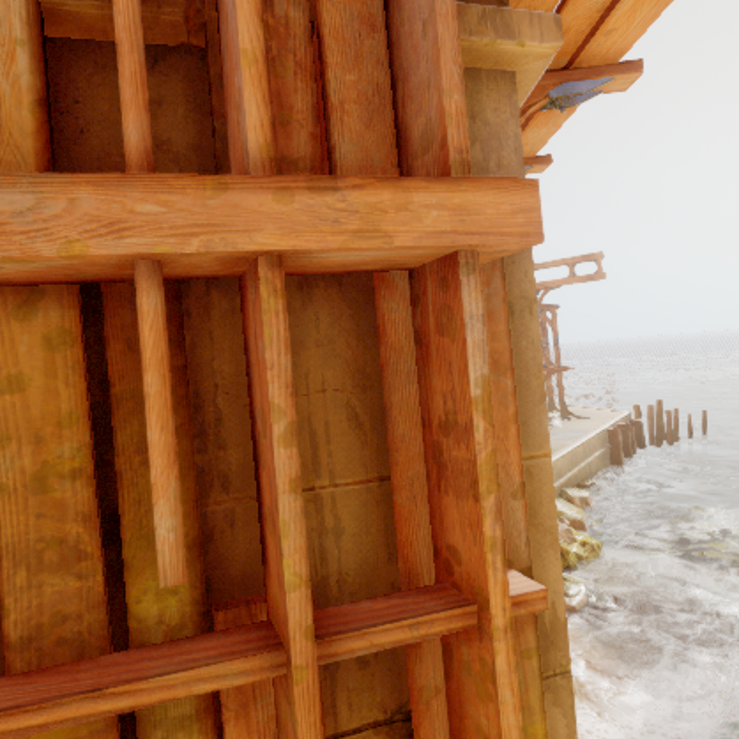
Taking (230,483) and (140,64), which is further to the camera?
(230,483)

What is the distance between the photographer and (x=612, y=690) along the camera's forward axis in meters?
8.46

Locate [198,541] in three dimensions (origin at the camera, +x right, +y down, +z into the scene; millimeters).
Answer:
(-374, 373, 1212)

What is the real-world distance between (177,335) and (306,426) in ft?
1.32

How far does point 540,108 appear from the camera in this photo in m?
2.65

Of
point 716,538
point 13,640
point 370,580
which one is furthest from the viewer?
point 716,538

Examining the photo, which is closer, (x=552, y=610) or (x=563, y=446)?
(x=552, y=610)

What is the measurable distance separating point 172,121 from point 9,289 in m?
0.55

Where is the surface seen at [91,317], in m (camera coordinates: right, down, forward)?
(-0.64, -0.12, 1.23)

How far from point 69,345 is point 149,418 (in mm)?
311

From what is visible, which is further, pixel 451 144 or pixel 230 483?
pixel 230 483

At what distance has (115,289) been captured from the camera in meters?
1.15

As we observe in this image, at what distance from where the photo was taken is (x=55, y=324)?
1109 mm

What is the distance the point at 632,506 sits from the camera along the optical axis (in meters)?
20.5

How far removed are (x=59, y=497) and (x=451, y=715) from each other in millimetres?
1041

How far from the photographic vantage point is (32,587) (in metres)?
1.09

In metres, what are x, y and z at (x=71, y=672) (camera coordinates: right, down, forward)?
(-0.56, 0.57, 1.03)

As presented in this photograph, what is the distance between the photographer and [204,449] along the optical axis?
1324 mm

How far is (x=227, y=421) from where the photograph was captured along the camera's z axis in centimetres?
134

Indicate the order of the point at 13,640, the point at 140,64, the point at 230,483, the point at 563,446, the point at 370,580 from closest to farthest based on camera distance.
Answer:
the point at 140,64 → the point at 13,640 → the point at 230,483 → the point at 370,580 → the point at 563,446

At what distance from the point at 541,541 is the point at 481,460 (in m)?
0.61

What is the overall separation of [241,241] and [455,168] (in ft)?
1.61

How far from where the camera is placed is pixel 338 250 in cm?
105
